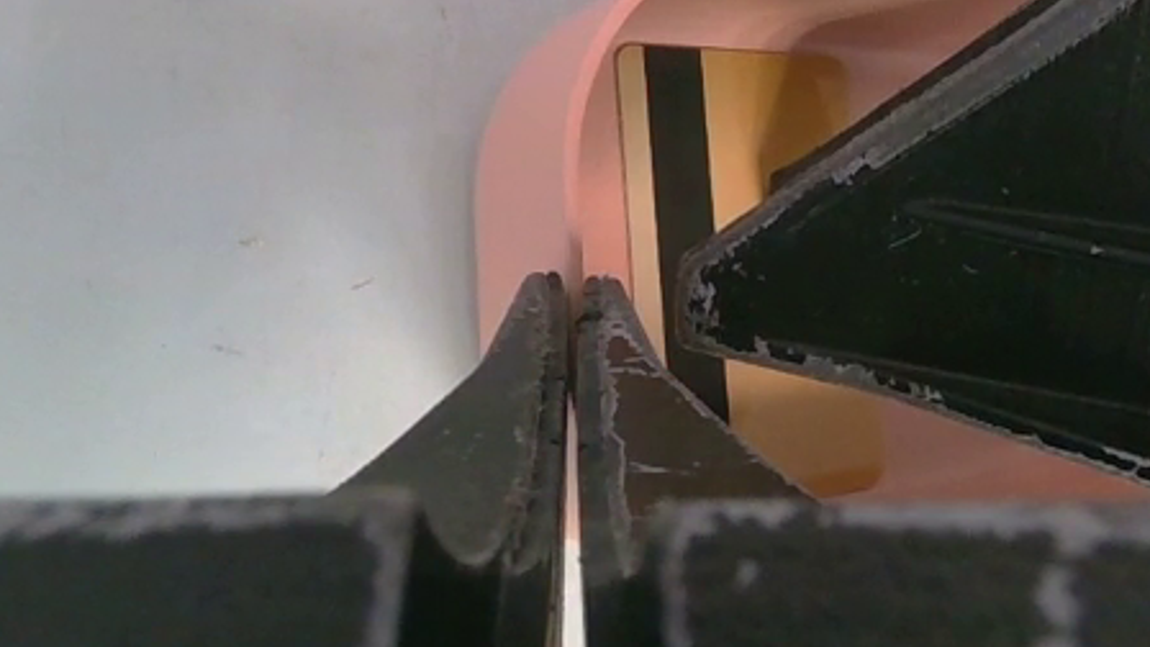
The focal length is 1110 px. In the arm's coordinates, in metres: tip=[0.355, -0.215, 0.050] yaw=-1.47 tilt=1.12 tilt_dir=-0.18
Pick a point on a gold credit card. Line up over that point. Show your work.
Gold credit card: at (730, 111)
Spot straight below the gripper: (457, 315)
Gap right in the picture ~ 0.050 m
Gap up in the picture ~ 0.037 m
Picture right, in the arm's axes = (cos(yaw), sin(yaw)) = (cos(-1.47), sin(-1.47)) = (0.101, -0.995)
Picture up, in the arm's axes = (-sin(yaw), cos(yaw)) = (0.995, 0.101)
Move = gap right * picture right + gap up * picture up = 0.050 * (0.101, -0.995) + 0.037 * (0.995, 0.101) = (0.042, -0.046) m
Target = tip + move = (0.355, -0.215) + (0.042, -0.046) = (0.397, -0.261) m
Distance to move = sqrt(0.042**2 + (-0.046)**2) = 0.062 m
Lined up to begin with (within 0.02 m)? 0.062 >= 0.02, so no
